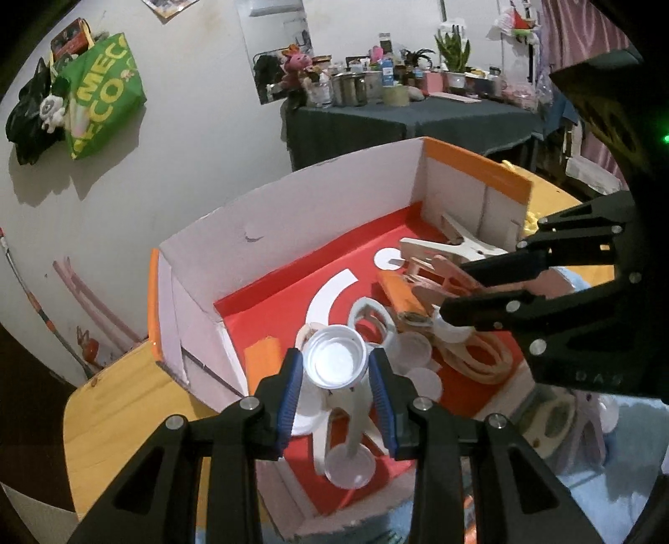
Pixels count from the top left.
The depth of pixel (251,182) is 40.5 in.
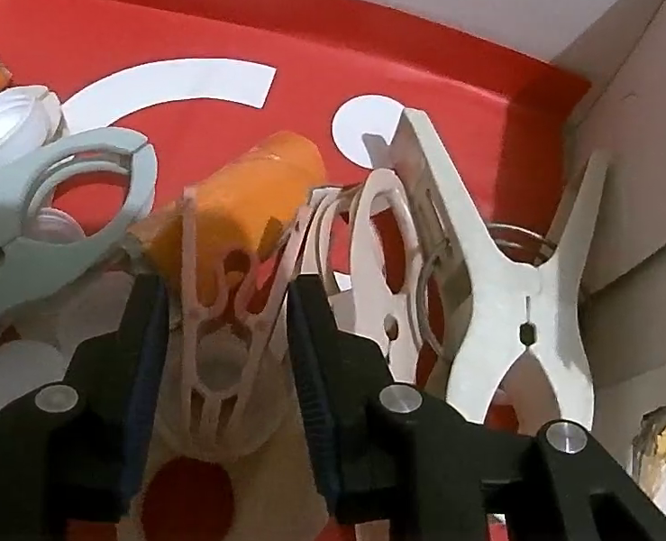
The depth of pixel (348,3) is 7.3 in.
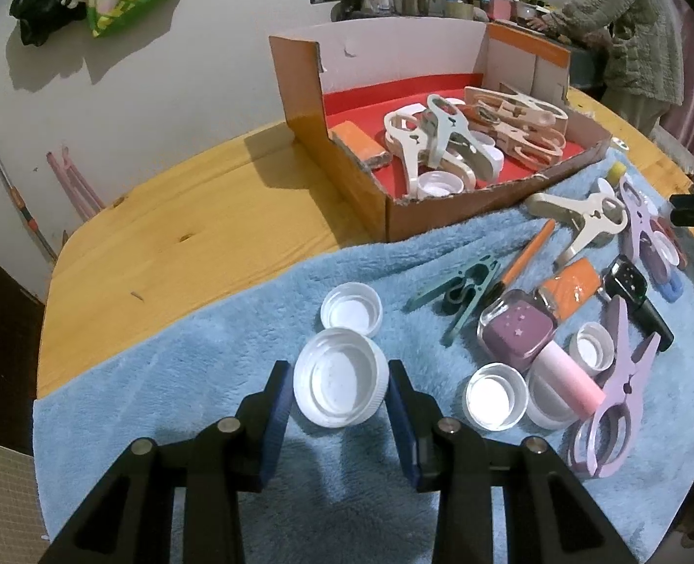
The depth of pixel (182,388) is 5.6 in.
